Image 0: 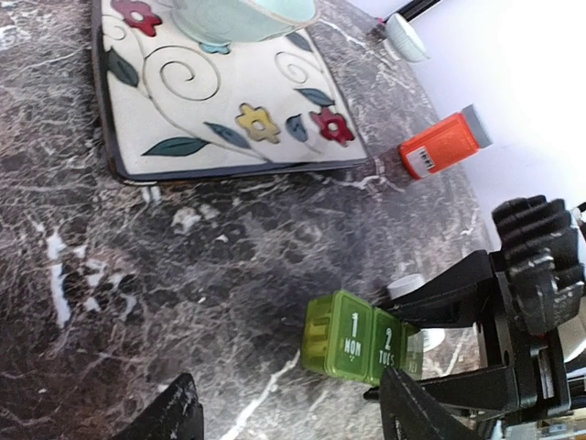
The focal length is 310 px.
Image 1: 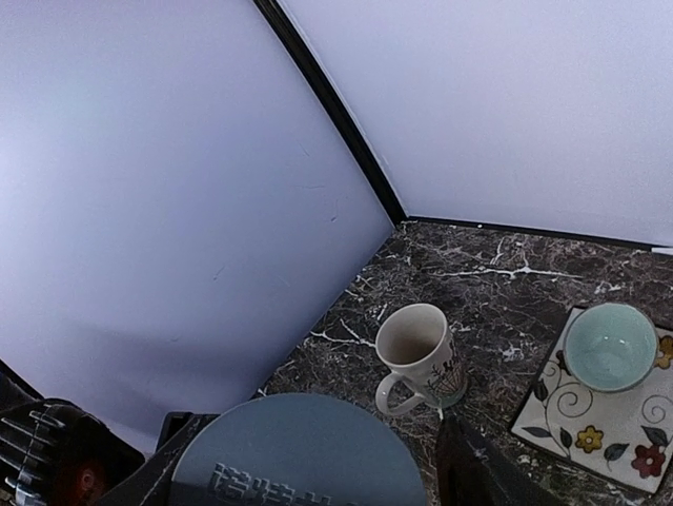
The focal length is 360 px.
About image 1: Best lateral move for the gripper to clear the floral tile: left.
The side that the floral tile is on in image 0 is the left.
